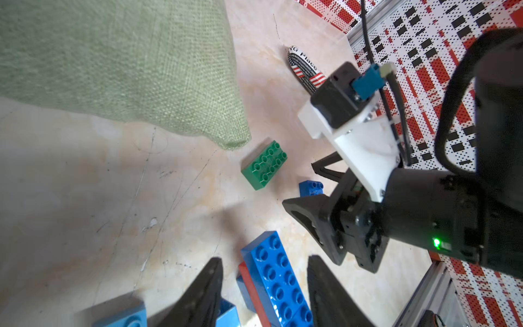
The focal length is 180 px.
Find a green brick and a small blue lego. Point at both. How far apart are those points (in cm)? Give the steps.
Green brick: pixel (260, 170), depth ~ 23.2 cm
Small blue lego: pixel (311, 187), depth ~ 27.4 cm
Offset across the image ~ 7.9 cm
Depth offset = 27.4 - 23.2 = 4.2 cm
Total distance = sqrt(offset across the image**2 + depth offset**2) = sqrt(7.9**2 + 4.2**2) = 8.9 cm
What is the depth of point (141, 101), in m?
0.107
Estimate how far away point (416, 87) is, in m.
0.547
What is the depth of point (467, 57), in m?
0.091
